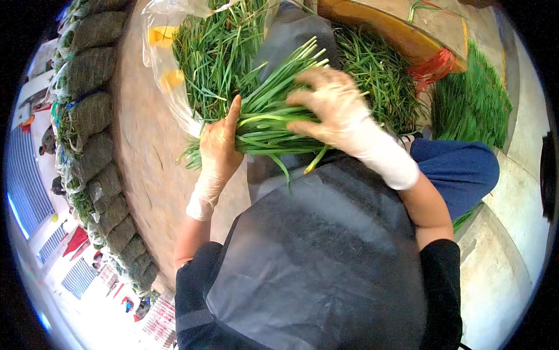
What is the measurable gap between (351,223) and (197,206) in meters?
0.28

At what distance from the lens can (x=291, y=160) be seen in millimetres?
360

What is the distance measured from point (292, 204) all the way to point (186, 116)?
18.51 inches

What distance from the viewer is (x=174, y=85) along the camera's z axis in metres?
0.47

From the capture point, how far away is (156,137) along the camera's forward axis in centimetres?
93.5

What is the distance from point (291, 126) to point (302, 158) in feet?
0.38

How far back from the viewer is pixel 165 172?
1.02m

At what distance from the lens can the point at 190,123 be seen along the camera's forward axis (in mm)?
520

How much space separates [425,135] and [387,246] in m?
0.72

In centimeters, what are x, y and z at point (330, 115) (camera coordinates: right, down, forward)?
(6.0, -7.7, 20.8)

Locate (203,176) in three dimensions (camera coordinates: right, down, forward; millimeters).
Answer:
(-146, -1, 311)

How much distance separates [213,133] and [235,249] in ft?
0.64

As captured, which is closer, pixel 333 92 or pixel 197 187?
pixel 333 92

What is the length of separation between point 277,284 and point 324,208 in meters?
0.13

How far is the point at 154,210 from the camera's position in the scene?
1.26 m

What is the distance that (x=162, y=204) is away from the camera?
3.855 feet

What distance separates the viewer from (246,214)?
0.27 meters

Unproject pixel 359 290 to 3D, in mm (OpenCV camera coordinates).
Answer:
(81, 119, 147)

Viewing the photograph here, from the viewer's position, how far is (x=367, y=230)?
0.21 meters
